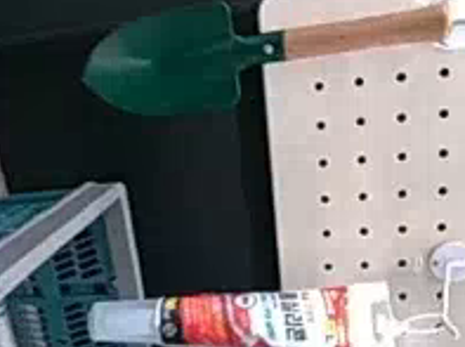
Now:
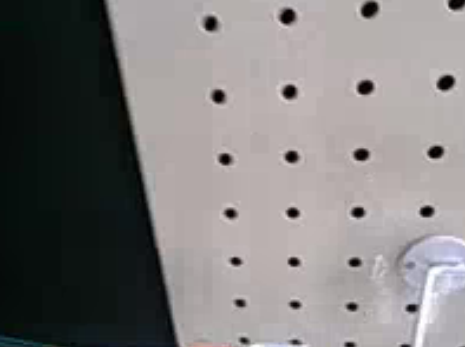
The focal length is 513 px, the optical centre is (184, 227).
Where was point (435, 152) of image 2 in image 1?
[443, 192]
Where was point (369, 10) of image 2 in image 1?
[401, 118]
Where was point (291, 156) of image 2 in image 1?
[362, 197]
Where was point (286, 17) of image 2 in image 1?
[359, 122]
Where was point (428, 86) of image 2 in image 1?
[435, 155]
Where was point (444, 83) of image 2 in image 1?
[443, 154]
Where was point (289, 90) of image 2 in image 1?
[361, 160]
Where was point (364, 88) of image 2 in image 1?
[401, 157]
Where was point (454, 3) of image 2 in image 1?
[443, 115]
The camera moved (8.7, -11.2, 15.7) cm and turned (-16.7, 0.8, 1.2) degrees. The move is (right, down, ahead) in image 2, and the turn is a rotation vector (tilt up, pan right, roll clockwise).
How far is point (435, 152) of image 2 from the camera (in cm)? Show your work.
Match in image 1: (443, 192)
Lens distortion: small
With the camera's turn undone = (443, 192) rotated by (16.7, -0.8, -1.2) degrees = (449, 29)
Parallax in y = 29 - 152 = -123 px
Pixels from centre = 29 - 227 = -198 px
Depth = (focal length * move down - pixels from centre * move ahead) / parallax = (513 * (-11.2) - (-198) * 15.7) / (-123) = (-5745.6 - (-3108.6)) / (-123) = -2637 / (-123) = 21.4 cm
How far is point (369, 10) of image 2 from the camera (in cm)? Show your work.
Match in image 1: (401, 118)
Lens distortion: small
With the camera's turn undone = (401, 118) rotated by (16.7, -0.8, -1.2) degrees = (413, -58)
Parallax in y = -58 - 10 = -68 px
Pixels from centre = -58 - 227 = -285 px
Depth = (focal length * move down - pixels from centre * move ahead) / parallax = (513 * (-11.2) - (-285) * 15.7) / (-68) = (-5745.6 - (-4474.5)) / (-68) = -1271.1 / (-68) = 18.7 cm
